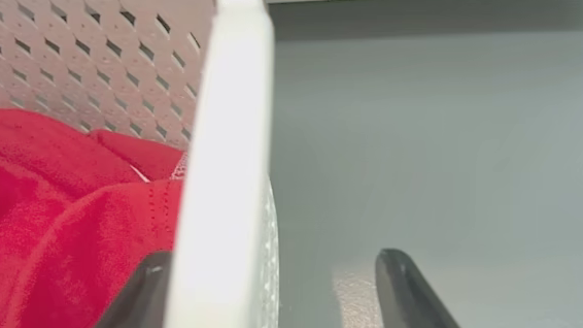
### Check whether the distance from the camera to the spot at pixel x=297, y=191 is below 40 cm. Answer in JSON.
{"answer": true}

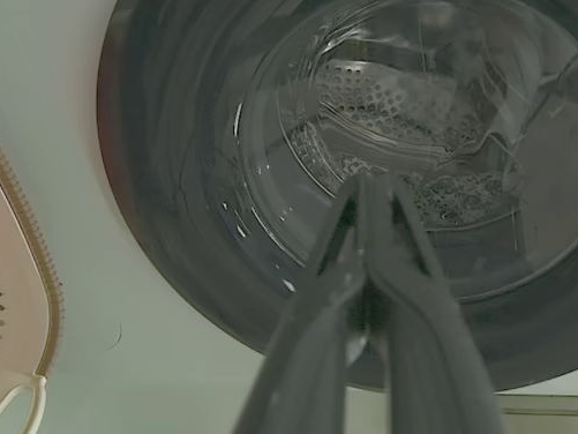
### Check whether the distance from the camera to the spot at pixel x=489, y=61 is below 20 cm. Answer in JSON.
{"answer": false}

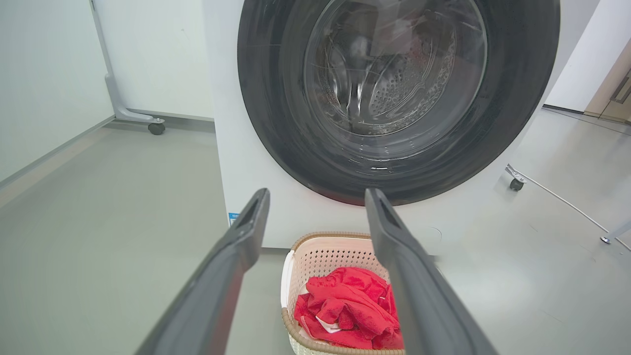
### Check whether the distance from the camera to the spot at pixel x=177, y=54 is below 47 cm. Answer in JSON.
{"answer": false}

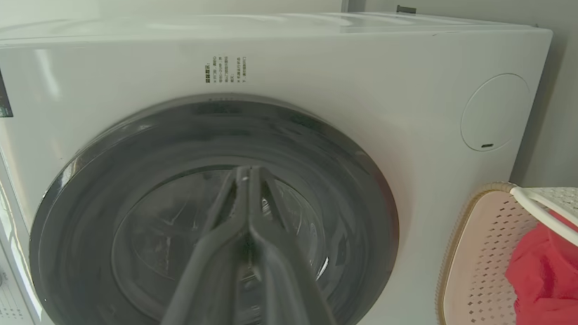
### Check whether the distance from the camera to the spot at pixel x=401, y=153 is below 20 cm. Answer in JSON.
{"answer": false}

